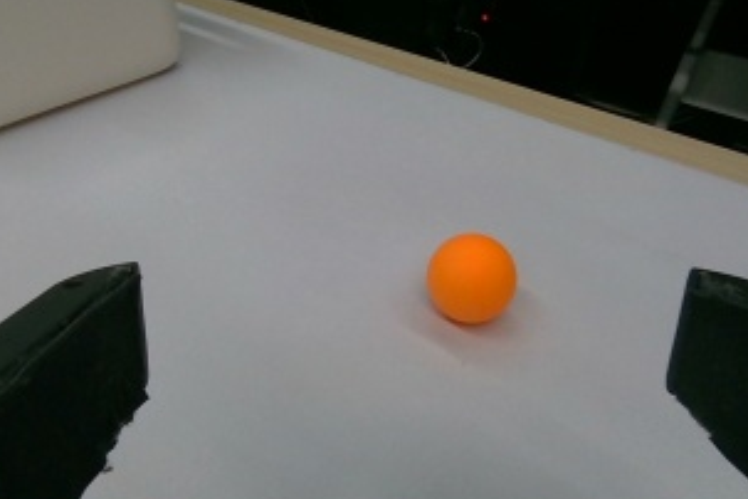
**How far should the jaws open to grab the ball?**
3.8 cm

